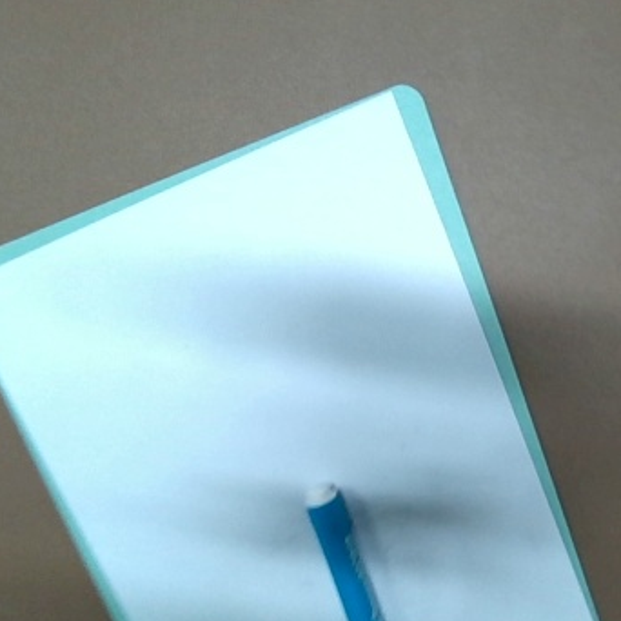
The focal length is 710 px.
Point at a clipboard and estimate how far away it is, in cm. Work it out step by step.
Position in the image: (267, 324)
Endpoints: (86, 566), (521, 392)
Span in the image = √((521 − 86)² + (566 − 392)²) = 469 px
Actual span ≈ 22.2 cm
Distance from the camera = focal length × actual span / span in the image = 710 × 22.2 / 469 = 33.6 cm
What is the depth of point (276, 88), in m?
0.290
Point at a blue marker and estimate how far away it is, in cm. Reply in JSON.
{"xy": [327, 511], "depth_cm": 31.4}
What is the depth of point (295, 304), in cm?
30.7
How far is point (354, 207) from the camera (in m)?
0.298
